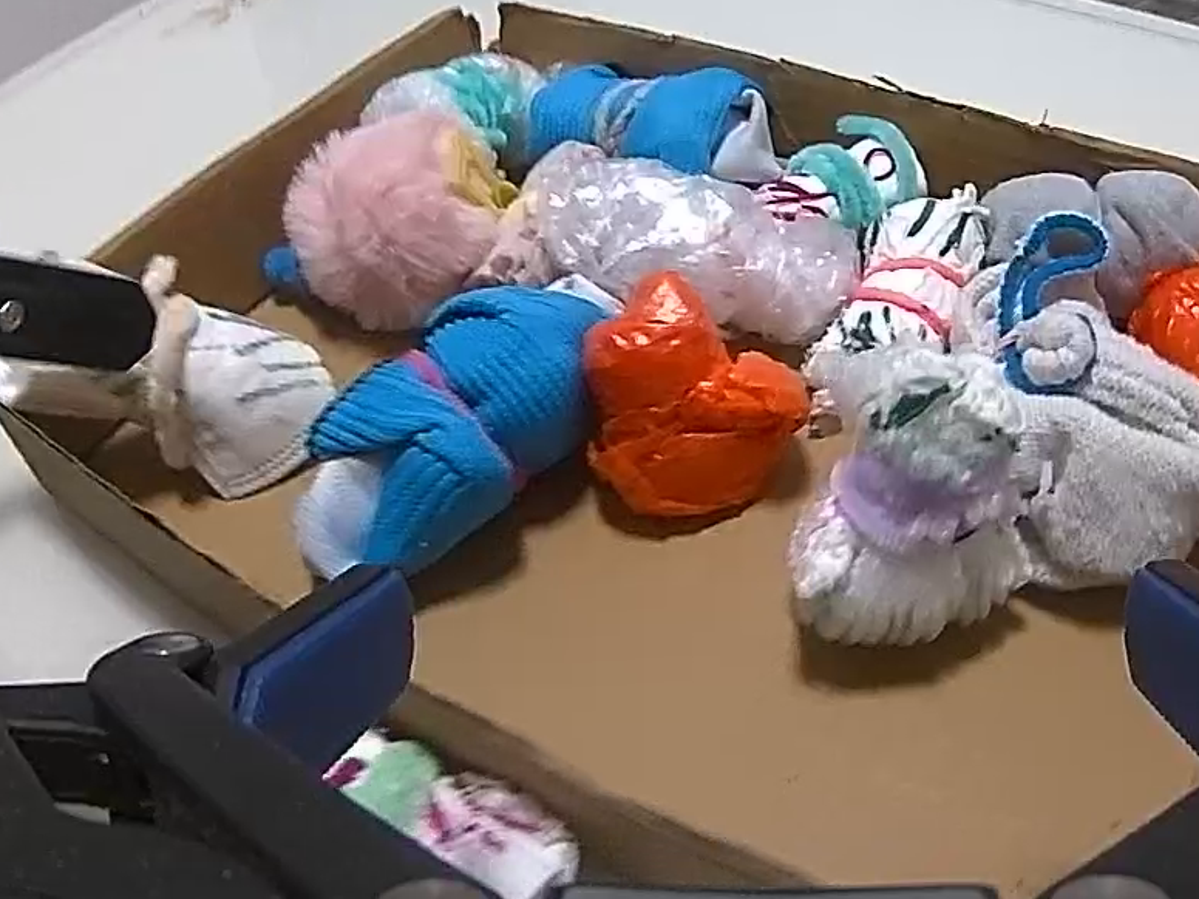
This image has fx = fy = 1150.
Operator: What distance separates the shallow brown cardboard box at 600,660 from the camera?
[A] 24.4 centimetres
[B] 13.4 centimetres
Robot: A
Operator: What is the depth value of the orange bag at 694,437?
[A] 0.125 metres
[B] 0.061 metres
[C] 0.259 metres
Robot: C
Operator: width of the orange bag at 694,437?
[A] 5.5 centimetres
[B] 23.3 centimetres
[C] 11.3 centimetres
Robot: A
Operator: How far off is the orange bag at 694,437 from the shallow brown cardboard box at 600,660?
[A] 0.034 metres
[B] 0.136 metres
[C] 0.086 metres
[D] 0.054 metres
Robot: D
